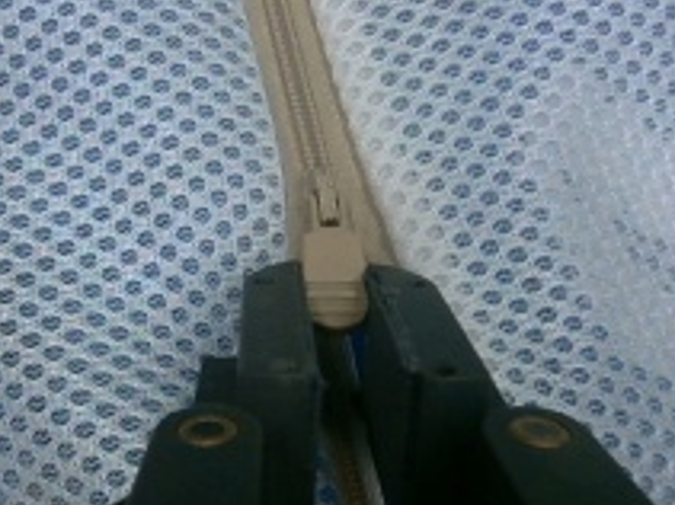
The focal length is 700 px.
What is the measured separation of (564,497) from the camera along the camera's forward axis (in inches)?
2.38

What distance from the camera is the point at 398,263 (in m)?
0.106

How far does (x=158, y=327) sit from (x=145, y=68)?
46 millimetres

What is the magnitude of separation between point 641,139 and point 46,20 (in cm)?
11.2

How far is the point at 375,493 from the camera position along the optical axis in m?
0.094

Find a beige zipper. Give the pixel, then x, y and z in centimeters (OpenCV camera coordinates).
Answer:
(286, 55), at (-0.9, -3.3, 12.0)

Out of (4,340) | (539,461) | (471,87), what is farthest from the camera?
(471,87)

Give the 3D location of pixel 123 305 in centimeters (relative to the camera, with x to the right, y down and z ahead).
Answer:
(-3.1, 0.8, 9.7)

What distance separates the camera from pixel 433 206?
0.108 m

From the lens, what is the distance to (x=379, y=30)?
0.131 meters

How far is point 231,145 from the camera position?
10.5cm

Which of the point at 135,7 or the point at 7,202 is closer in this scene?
the point at 7,202

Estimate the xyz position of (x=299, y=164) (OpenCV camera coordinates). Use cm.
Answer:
(-0.6, -1.3, 10.7)

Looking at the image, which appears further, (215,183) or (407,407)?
(215,183)

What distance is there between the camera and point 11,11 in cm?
12.0

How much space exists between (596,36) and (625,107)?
0.048ft

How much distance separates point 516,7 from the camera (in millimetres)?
135
